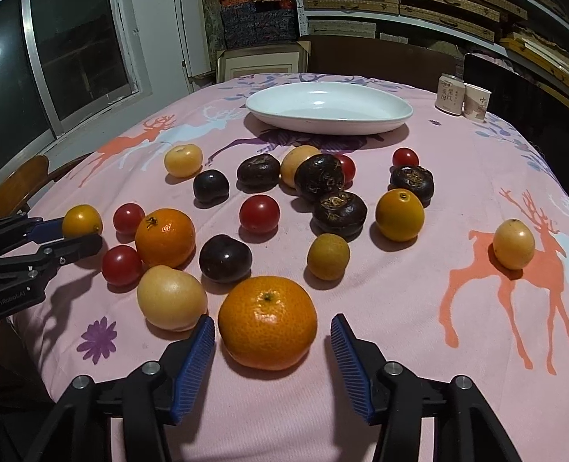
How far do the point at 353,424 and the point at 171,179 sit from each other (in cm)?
28.3

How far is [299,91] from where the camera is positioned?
43.7cm

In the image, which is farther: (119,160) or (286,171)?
(119,160)

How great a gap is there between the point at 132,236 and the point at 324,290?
17.1 cm

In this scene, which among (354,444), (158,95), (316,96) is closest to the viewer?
(354,444)

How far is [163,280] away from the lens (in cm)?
11.7

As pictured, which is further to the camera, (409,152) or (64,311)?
(409,152)

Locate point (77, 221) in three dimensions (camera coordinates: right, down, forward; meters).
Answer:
(-0.158, -0.012, 0.146)

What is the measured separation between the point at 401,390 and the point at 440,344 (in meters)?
0.079

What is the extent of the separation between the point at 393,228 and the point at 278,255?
83mm

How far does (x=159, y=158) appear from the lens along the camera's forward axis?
29.4 centimetres

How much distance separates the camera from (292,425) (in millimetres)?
92

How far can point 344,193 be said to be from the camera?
7.48 inches

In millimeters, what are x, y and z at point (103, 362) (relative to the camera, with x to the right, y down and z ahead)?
(-110, 77, 109)

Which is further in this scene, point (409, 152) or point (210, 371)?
point (409, 152)

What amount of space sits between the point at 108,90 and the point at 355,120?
149.5cm

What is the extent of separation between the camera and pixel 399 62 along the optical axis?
104.5cm

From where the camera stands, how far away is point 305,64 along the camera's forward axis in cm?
124.0

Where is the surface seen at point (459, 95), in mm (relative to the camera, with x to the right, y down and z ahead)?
(389, -312, 402)

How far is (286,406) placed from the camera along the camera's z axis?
99 millimetres

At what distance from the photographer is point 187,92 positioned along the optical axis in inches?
55.98

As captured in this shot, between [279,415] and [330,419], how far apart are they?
2.5 centimetres

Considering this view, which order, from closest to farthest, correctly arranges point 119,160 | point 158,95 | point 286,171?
point 286,171 < point 119,160 < point 158,95
